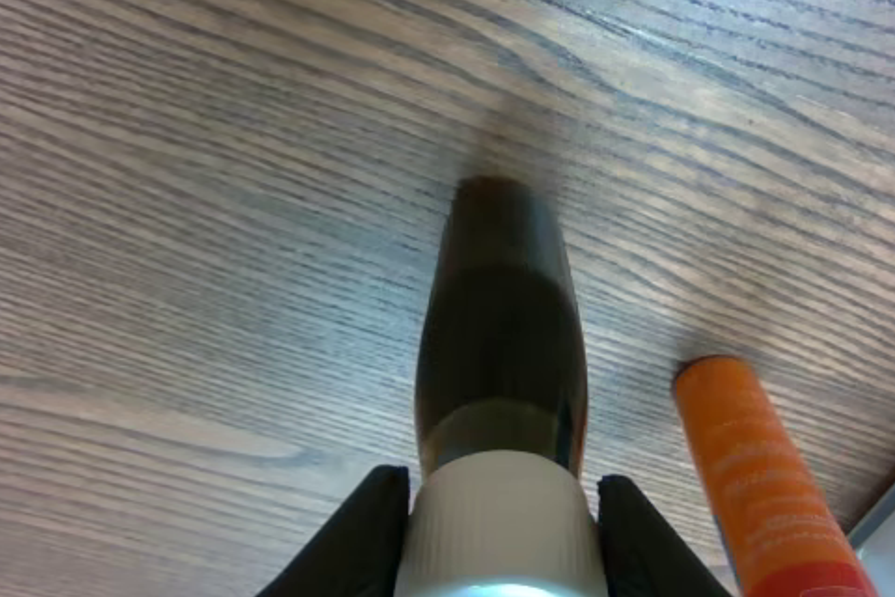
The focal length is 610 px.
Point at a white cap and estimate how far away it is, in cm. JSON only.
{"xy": [500, 551], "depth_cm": 7.0}
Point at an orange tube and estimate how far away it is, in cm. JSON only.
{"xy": [802, 575], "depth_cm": 12.8}
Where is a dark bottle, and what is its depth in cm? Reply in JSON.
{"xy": [500, 377], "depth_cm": 10.0}
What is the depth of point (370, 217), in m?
0.170
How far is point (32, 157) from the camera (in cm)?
16.4
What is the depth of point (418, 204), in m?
0.168
